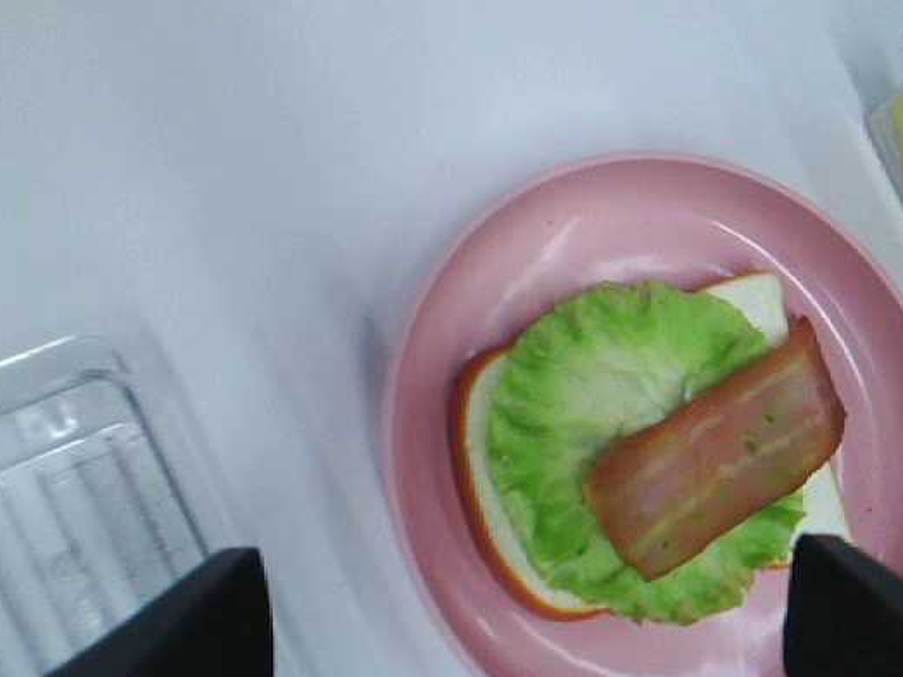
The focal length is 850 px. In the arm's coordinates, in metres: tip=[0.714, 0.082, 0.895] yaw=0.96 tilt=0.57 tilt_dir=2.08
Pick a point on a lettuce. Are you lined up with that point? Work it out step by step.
Lettuce: at (570, 415)
Where the gripper would land: (371, 540)
Error right in the picture: about 0.061 m
Error up in the picture: about 0.042 m
Picture right, in the arm's axes = (cos(yaw), sin(yaw)) = (cos(0.96), sin(0.96)) = (0.574, 0.819)
Picture up, in the arm's axes = (-sin(yaw), cos(yaw)) = (-0.819, 0.574)
Move = error right * picture right + error up * picture up = 0.061 * (0.574, 0.819) + 0.042 * (-0.819, 0.574) = (0.001, 0.074) m
Target = tip + move = (0.714, 0.082) + (0.001, 0.074) = (0.715, 0.156) m
Length of the move = sqrt(0.001^2 + 0.074^2) = 0.074 m
Lined up (within 0.02 m)? 0.074 >= 0.02, so no
